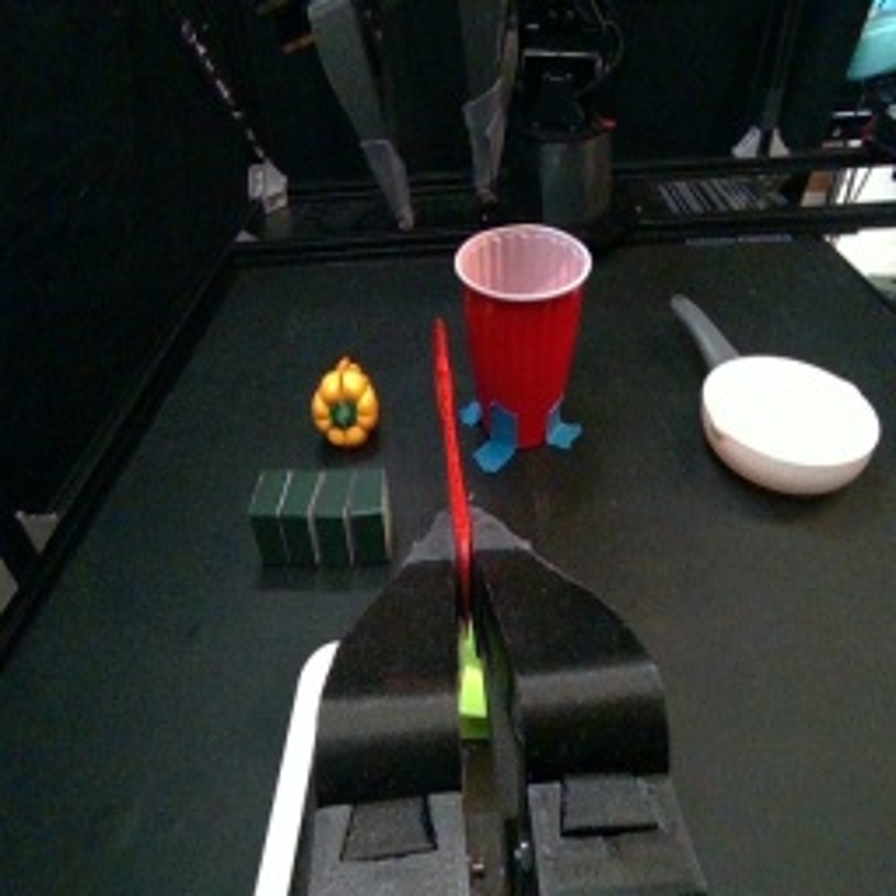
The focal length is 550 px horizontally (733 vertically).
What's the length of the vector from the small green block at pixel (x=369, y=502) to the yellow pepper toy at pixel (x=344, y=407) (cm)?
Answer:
9.5
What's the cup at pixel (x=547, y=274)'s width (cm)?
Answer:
7.5
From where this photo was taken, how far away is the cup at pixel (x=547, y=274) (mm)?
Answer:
433
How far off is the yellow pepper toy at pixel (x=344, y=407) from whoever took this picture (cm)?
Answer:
43.2
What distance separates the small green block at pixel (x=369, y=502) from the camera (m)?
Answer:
0.358
